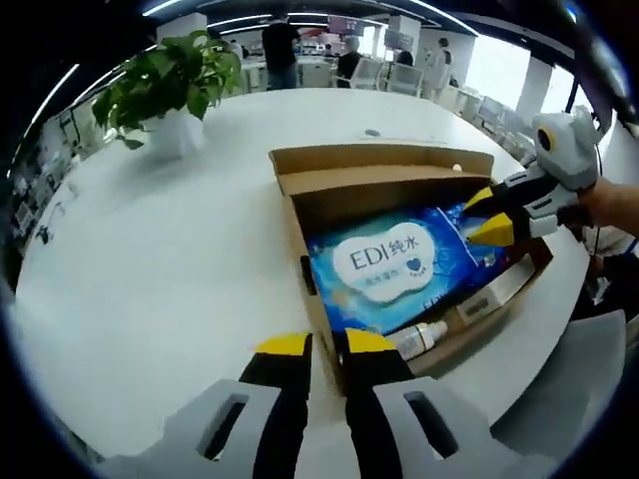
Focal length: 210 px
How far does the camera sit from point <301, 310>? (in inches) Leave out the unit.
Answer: 7.9
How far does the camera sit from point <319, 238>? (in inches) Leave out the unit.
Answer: 8.4
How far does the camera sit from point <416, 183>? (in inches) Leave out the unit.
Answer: 8.0
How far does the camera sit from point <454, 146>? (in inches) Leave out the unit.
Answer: 20.0
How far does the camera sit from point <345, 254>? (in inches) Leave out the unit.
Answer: 8.0
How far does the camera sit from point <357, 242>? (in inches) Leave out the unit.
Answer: 8.2
